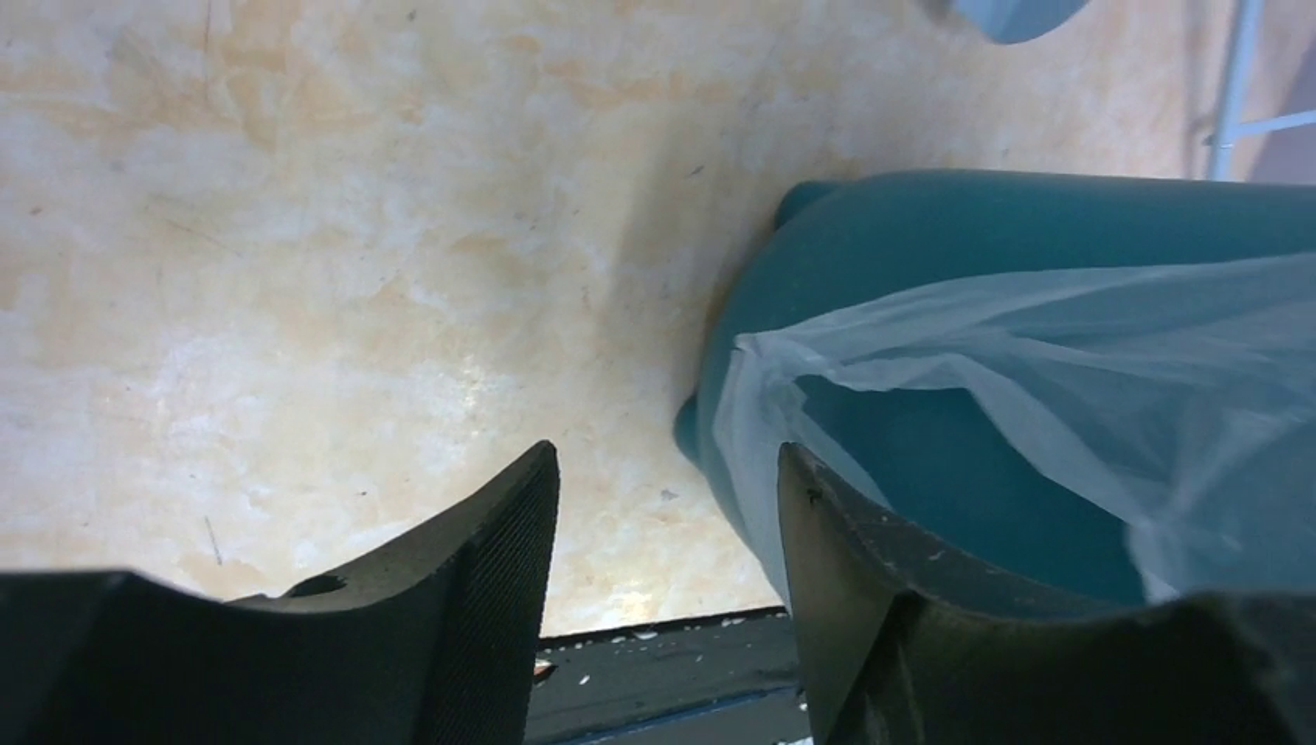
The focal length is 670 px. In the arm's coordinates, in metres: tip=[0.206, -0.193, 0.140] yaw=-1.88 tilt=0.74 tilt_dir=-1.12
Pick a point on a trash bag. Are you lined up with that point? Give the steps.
Trash bag: pixel (1135, 368)
Spot straight below the gripper: (474, 314)
Error right in the picture ~ 0.099 m
Error up in the picture ~ 0.016 m (measured parallel to the ground, though from here the point appears below the landing spot)
Picture right, in the arm's axes = (cos(yaw), sin(yaw)) = (cos(-1.88), sin(-1.88)) = (-0.304, -0.953)
Picture up, in the arm's axes = (-sin(yaw), cos(yaw)) = (0.953, -0.304)
Move = error right * picture right + error up * picture up = 0.099 * (-0.304, -0.953) + 0.016 * (0.953, -0.304) = (-0.015, -0.099) m
New position = tip + move = (0.206, -0.193) + (-0.015, -0.099) = (0.191, -0.292) m
Distance to move = sqrt((-0.015)**2 + (-0.099)**2) = 0.100 m
Lined up (within 0.02 m)? 0.100 >= 0.02, so no
